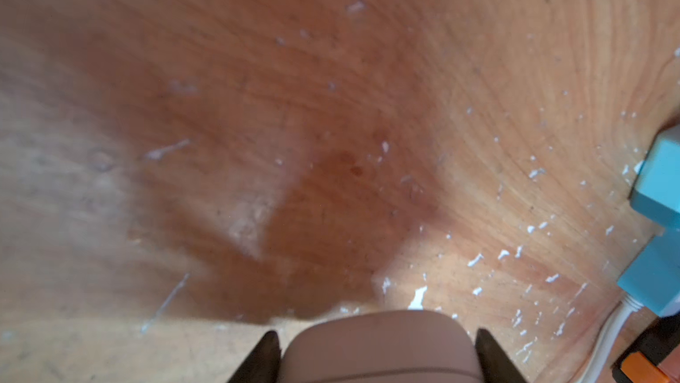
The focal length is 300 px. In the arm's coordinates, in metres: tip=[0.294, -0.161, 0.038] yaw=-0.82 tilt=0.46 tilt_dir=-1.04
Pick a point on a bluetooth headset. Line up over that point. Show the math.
Bluetooth headset: pixel (378, 361)
Spot straight below the gripper: (351, 293)
Gap right in the image ≈ -0.006 m, ignoring height (the point only appears right of the landing spot because of the viewpoint)
Gap up in the image ≈ 0.022 m, ignoring height (the point only appears below the landing spot because of the viewpoint)
Image right, in the arm's axes = (cos(yaw), sin(yaw)) = (cos(-0.82), sin(-0.82)) = (0.682, -0.731)
Image up, in the arm's axes = (-sin(yaw), cos(yaw)) = (0.731, 0.682)
Move = gap right * image right + gap up * image up = -0.006 * (0.682, -0.731) + 0.022 * (0.731, 0.682) = (0.012, 0.019) m
Target = tip + move = (0.294, -0.161) + (0.012, 0.019) = (0.306, -0.142) m
Distance to move = sqrt(0.012^2 + 0.019^2) = 0.022 m
Lined up before moving (within 0.02 m)? 0.022 >= 0.02, so no
